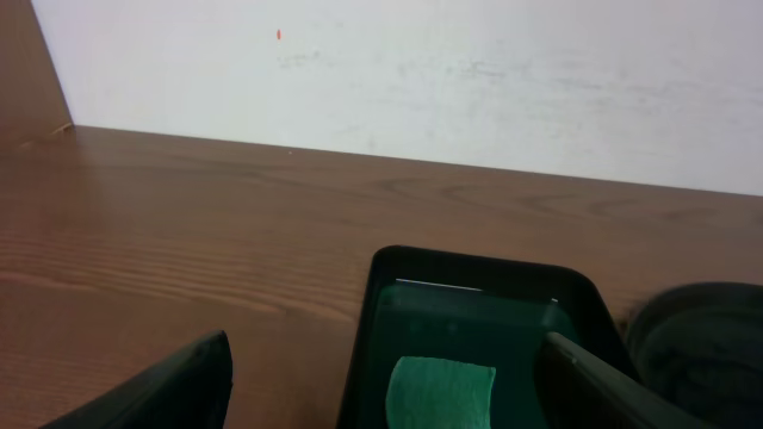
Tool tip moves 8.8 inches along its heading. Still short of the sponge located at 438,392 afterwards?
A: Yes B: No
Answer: B
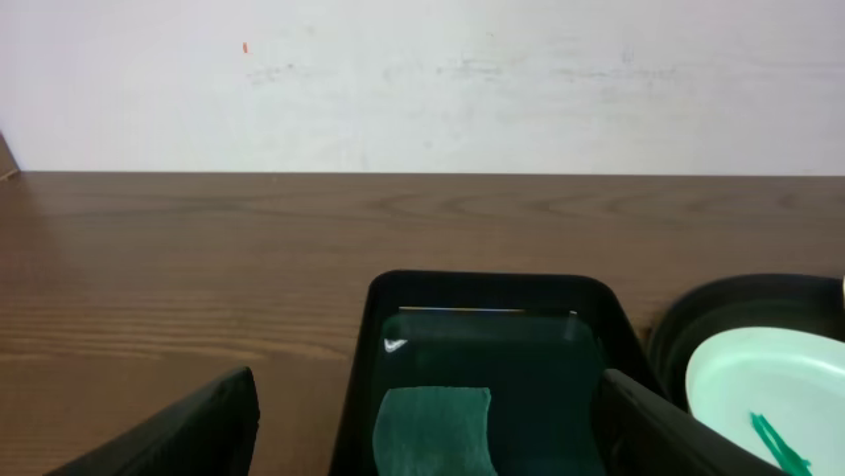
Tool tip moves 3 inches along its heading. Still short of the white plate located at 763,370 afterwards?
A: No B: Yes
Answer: B
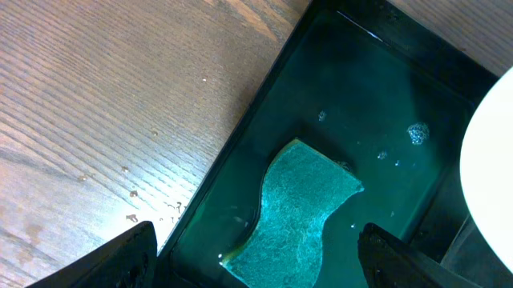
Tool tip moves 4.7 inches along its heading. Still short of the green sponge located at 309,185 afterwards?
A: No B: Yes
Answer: A
